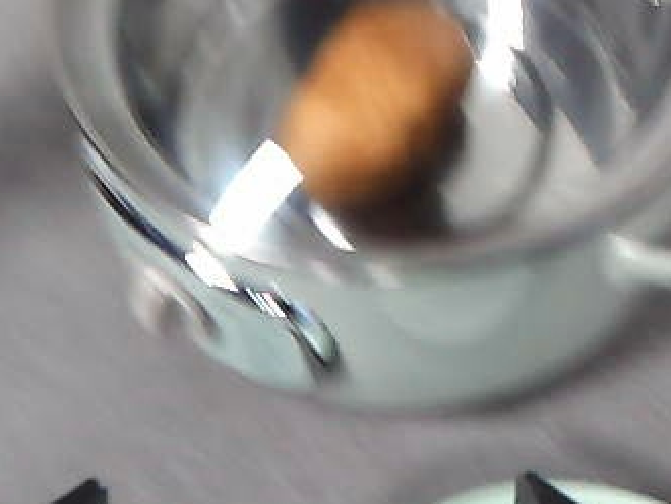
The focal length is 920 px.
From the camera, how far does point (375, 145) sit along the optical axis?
35.0 centimetres

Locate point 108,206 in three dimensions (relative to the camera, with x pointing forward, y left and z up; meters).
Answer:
(0.328, 0.081, 0.016)

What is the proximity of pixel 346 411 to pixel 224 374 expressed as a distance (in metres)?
0.058

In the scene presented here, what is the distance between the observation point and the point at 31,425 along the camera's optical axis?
409mm

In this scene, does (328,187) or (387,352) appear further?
(328,187)

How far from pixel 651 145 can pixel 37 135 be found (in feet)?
1.053

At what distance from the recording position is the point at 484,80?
430mm

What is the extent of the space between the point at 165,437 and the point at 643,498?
0.651ft

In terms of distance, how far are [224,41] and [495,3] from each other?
0.125 m

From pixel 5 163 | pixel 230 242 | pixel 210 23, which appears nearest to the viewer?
pixel 230 242

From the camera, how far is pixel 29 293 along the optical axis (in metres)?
0.440

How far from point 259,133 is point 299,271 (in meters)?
0.151

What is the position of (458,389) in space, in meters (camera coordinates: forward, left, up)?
(0.352, -0.047, -0.053)

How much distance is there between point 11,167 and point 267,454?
208mm

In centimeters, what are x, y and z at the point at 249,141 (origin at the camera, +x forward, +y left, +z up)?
(41.7, 3.9, 5.0)

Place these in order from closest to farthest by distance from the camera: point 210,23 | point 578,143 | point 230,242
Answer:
point 230,242 < point 578,143 < point 210,23

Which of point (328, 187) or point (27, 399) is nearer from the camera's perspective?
point (328, 187)

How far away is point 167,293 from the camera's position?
1.047ft

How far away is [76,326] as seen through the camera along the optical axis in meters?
0.430

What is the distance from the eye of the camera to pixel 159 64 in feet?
1.306

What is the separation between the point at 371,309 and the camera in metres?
0.296

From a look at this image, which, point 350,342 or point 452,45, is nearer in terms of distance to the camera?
point 350,342

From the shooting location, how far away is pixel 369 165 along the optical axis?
0.353m
